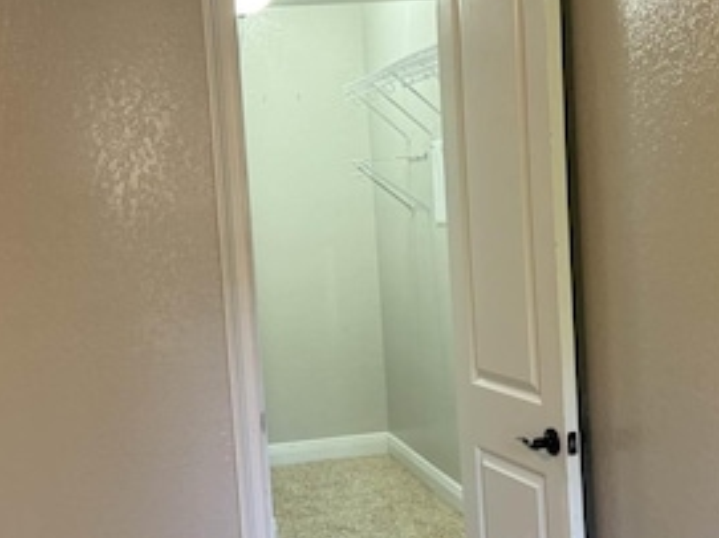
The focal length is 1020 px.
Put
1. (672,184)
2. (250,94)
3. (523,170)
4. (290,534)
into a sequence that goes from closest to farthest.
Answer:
1. (672,184)
2. (523,170)
3. (290,534)
4. (250,94)

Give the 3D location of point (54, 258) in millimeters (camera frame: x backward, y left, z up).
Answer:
(-2420, 736, 25)

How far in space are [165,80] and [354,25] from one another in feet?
10.3

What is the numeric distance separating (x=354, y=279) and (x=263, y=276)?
0.49m

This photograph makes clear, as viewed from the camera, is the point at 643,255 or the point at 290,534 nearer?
the point at 643,255

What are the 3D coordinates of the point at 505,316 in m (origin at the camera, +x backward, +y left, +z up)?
(-2.36, -0.33, -0.11)

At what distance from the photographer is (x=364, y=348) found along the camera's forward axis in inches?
222

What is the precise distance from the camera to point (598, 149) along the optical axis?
212 cm

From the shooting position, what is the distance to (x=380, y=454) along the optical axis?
5.62m

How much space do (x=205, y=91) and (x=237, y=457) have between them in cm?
91

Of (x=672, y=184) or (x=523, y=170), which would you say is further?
(x=523, y=170)

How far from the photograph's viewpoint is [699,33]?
177 cm

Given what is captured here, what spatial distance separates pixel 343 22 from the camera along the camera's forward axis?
5.43 meters

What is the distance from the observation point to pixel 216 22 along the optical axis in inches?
96.4

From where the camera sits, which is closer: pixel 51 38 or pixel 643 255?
pixel 643 255

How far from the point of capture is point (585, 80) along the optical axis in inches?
84.4

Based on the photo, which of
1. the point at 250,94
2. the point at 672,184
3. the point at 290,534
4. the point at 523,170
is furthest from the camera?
the point at 250,94

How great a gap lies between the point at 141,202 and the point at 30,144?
0.97 feet

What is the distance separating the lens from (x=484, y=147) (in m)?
2.38

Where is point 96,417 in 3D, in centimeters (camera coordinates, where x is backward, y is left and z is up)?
(-247, 65, -36)

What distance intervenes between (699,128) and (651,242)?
0.26 metres

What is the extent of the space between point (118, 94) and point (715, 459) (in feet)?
5.02

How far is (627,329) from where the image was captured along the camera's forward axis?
2.08 meters
